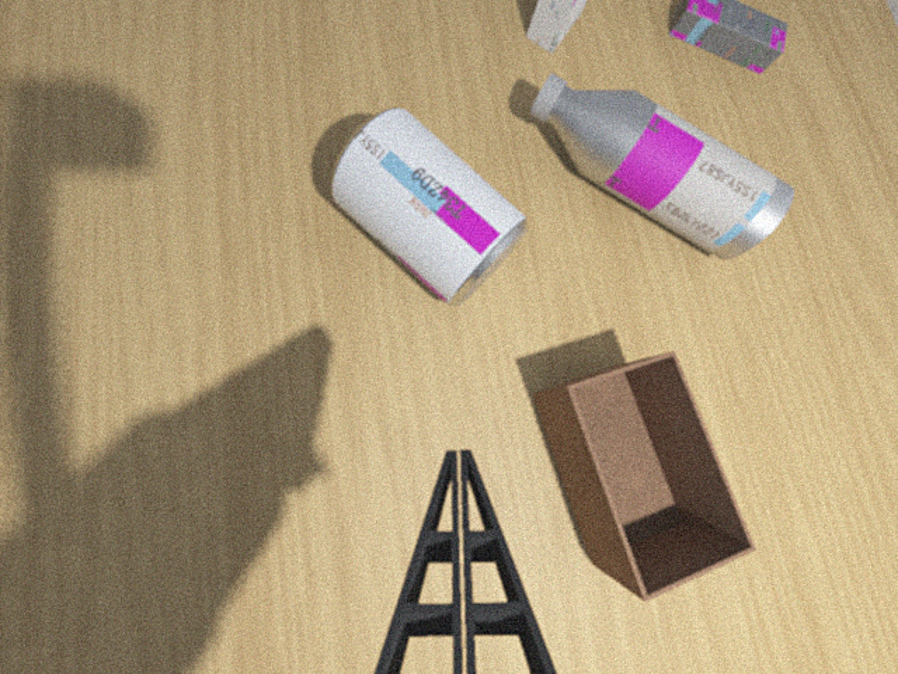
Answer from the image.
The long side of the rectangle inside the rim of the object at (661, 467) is 0.114 meters.
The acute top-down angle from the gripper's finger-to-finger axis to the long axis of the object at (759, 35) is 20 deg.
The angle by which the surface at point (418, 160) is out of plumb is 88 deg.
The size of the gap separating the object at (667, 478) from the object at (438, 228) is 0.079 meters.
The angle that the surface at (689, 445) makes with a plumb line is 0 deg.
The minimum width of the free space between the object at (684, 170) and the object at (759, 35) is 0.137 meters.
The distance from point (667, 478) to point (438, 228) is 0.232 meters.
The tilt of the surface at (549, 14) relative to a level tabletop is 90 deg.
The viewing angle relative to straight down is 14 deg.
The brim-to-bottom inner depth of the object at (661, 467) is 0.055 meters.
